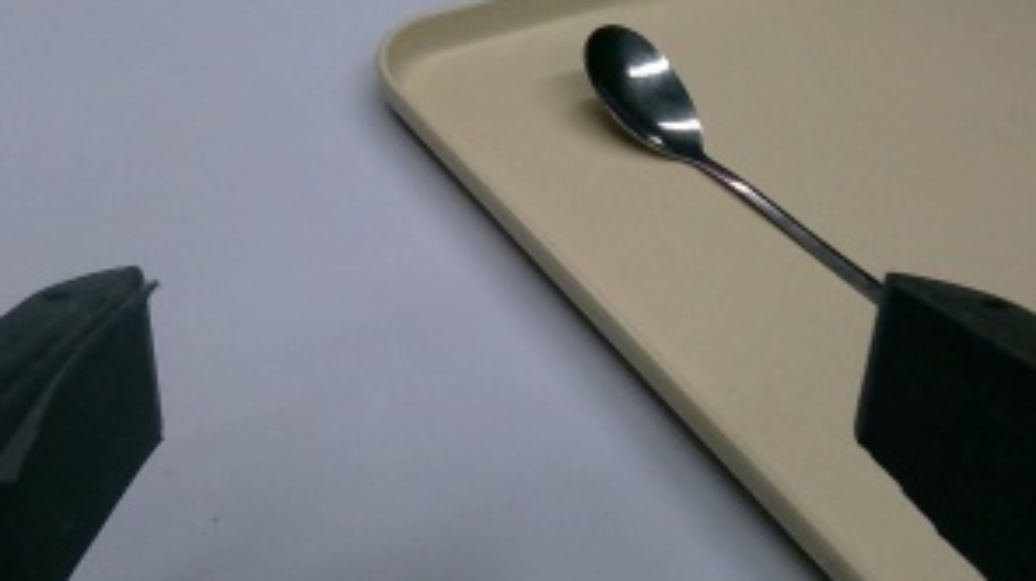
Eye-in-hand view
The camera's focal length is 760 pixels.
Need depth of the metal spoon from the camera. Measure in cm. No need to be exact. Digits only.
24
